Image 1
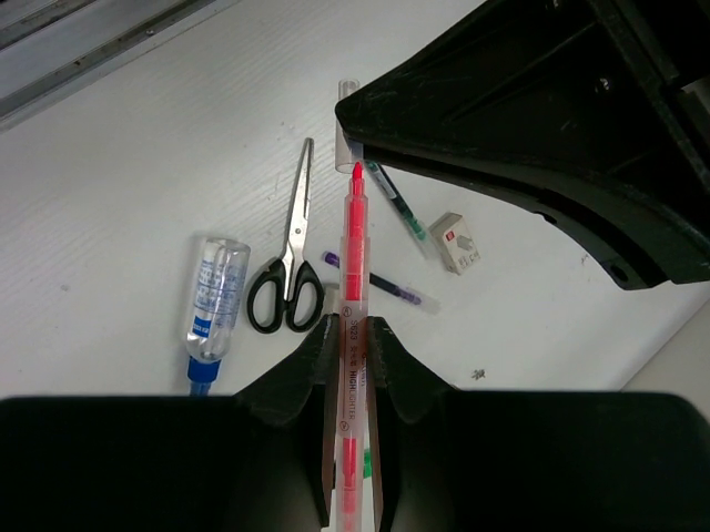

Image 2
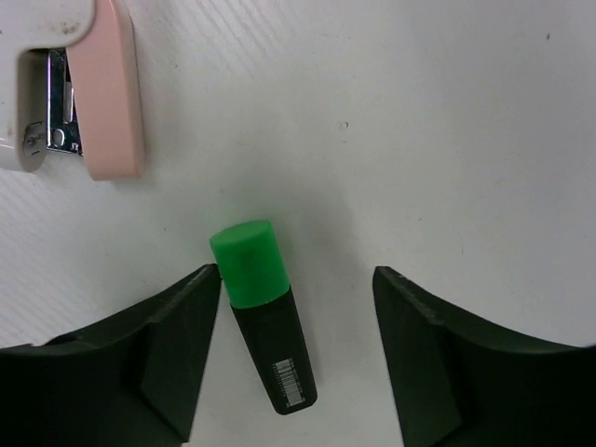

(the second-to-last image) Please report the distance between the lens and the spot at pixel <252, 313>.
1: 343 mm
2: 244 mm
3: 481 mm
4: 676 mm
1
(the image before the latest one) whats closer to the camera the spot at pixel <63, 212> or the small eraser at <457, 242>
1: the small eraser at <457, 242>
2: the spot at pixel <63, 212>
2
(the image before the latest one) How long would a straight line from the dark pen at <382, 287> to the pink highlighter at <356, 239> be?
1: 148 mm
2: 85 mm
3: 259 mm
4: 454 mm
3
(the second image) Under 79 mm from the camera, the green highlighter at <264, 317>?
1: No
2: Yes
1
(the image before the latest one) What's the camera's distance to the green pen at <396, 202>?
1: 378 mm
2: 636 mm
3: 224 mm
1
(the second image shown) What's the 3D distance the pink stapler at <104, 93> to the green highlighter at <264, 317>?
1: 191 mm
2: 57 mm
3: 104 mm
3
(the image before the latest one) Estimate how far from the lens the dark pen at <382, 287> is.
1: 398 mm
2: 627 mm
1
